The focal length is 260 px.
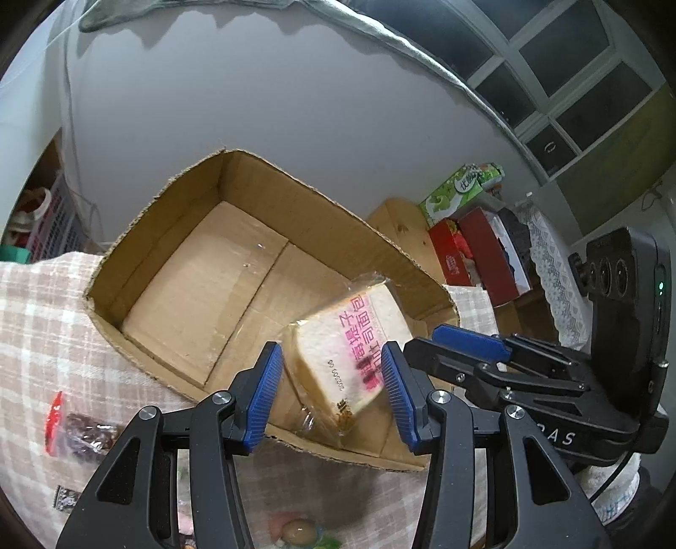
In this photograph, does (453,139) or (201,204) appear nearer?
(201,204)

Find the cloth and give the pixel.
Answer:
[34, 338]

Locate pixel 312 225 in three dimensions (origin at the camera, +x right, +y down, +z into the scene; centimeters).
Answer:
(-1.8, -4.8, 22.5)

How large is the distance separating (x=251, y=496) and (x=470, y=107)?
804 mm

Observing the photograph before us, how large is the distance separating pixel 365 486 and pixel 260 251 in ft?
0.766

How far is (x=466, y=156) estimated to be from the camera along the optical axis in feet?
2.143

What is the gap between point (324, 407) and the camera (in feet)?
0.512

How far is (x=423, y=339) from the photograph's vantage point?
0.136 metres

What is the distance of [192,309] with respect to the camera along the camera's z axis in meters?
0.174

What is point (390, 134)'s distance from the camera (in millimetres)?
562

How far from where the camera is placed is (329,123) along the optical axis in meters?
0.511

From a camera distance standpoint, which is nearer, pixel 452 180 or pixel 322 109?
pixel 322 109

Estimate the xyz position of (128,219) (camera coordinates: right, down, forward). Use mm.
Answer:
(-630, -188, 601)

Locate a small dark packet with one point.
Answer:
(66, 498)

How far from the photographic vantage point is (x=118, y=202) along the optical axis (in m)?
0.529

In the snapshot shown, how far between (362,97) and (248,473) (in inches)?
24.74

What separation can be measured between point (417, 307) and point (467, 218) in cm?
63.5

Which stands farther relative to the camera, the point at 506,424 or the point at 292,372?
the point at 292,372

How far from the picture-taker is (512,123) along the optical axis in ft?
4.319

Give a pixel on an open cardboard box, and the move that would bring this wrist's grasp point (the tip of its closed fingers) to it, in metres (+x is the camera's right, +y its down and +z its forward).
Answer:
(140,254), offset (-0.130, -0.053, 0.009)
